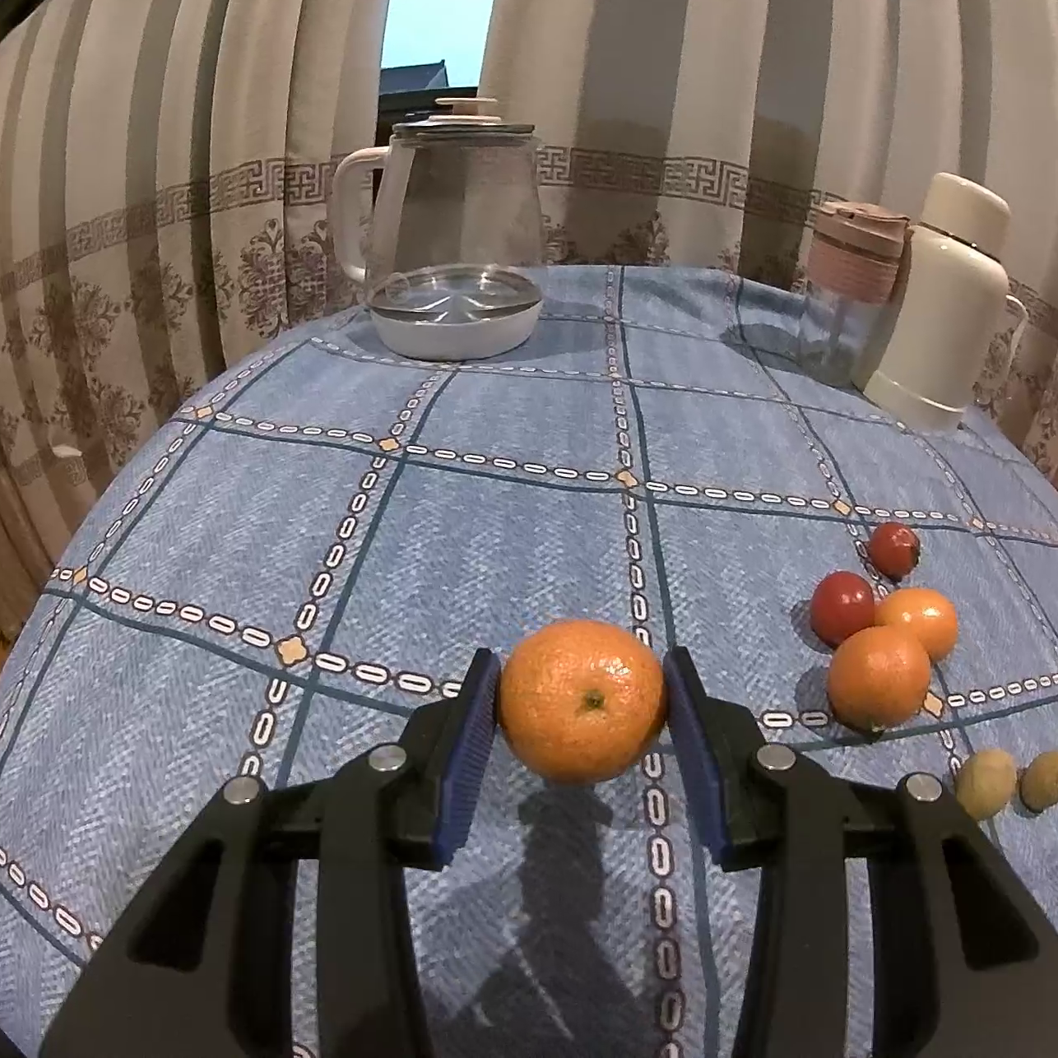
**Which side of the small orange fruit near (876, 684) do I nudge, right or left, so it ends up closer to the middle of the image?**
Right.

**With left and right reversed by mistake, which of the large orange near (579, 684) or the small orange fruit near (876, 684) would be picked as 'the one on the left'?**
The small orange fruit.

